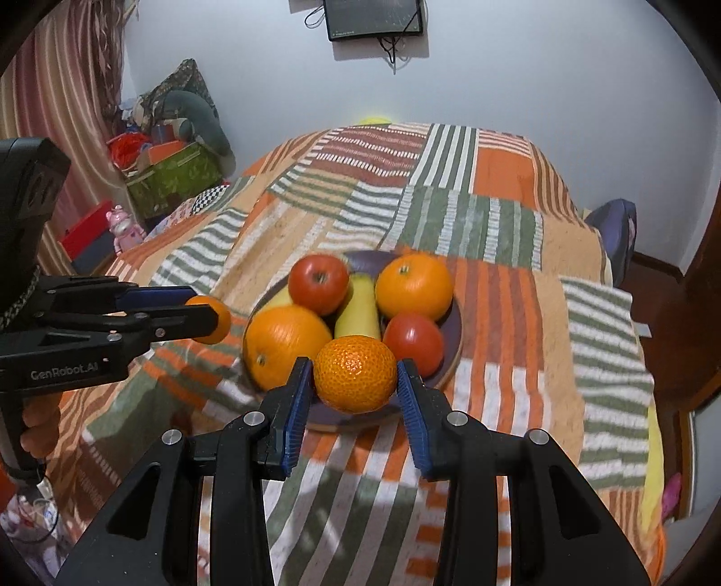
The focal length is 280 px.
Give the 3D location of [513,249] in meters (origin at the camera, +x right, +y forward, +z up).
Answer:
(0.216, 0.326, 0.066)

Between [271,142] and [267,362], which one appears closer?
[267,362]

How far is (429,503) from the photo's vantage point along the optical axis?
131mm

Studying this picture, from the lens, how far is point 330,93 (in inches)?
40.29

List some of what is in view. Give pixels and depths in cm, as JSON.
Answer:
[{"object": "purple plate", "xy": [453, 333], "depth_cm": 20.5}]

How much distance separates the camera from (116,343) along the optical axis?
2.98 inches

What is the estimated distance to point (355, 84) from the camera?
0.97 meters

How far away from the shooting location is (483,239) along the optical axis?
34.0 cm

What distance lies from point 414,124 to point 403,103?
0.66 meters

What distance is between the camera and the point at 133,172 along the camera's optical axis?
106.1 centimetres

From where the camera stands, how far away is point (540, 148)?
0.90 metres

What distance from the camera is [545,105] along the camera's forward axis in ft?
2.44

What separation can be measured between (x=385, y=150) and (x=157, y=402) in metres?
0.52

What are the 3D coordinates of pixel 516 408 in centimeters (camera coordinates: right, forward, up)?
(11.6, 16.2, -7.8)

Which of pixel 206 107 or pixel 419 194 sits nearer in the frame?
pixel 419 194

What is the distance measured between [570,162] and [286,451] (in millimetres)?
1456

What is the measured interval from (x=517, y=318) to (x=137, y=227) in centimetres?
111.5
